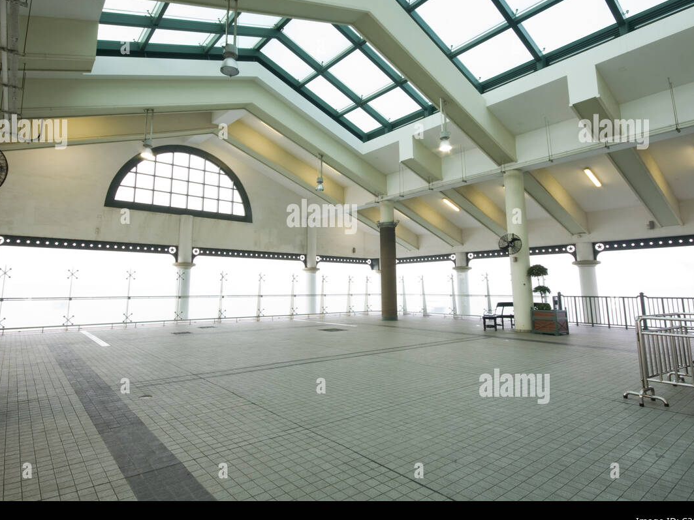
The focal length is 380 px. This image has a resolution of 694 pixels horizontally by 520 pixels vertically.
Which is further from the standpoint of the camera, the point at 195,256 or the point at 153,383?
the point at 195,256

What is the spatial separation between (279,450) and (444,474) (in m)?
1.29

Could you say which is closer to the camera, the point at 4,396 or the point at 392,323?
the point at 4,396

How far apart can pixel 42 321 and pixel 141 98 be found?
8016mm

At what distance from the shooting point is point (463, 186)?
51.0 ft

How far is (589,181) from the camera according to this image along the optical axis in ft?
45.3

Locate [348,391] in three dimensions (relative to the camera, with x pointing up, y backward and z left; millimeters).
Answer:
(-1725, -5038, 1)

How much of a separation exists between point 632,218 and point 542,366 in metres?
11.1

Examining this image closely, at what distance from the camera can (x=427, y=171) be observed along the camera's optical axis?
554 inches

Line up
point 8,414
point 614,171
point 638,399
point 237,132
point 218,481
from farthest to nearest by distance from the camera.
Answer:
point 237,132
point 614,171
point 638,399
point 8,414
point 218,481

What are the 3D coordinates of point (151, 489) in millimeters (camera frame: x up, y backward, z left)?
(-1487, -2405, 1277)

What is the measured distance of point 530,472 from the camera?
282 centimetres

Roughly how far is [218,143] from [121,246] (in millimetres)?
6162

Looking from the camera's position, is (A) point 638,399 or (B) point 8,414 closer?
(B) point 8,414

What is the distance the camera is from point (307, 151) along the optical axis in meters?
15.1

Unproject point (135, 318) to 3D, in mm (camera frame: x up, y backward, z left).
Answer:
(-2195, -13686, 7993)

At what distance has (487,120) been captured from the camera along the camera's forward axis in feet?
37.8

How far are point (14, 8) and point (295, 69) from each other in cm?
895

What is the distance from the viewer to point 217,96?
11603 millimetres

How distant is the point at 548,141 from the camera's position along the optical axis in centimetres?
1167

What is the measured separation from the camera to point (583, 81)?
9.62m

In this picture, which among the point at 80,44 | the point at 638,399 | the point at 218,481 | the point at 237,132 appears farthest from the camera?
the point at 237,132

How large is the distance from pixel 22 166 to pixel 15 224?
2.00 m
